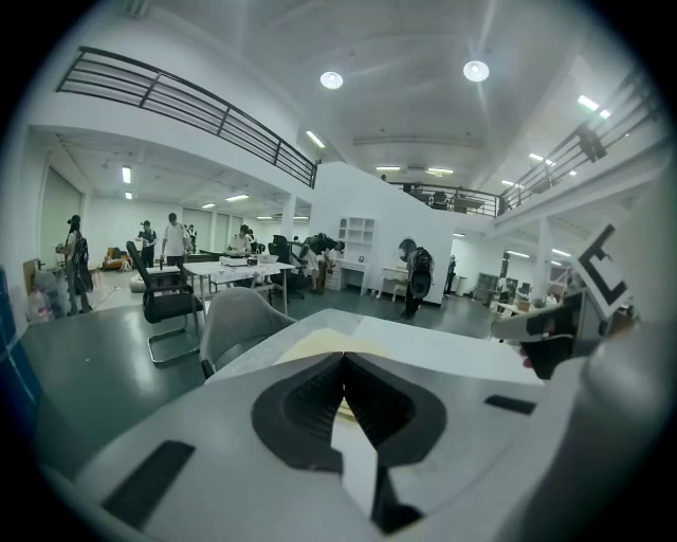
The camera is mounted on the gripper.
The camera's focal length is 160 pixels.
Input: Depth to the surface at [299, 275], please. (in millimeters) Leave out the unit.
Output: 2895
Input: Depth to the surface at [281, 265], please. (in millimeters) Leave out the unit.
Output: 2036
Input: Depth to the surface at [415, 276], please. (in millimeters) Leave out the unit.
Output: 2585
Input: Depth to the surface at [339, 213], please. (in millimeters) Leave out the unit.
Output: 4323
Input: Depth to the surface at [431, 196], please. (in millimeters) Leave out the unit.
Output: 4810
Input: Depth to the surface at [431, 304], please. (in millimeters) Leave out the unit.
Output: 3673
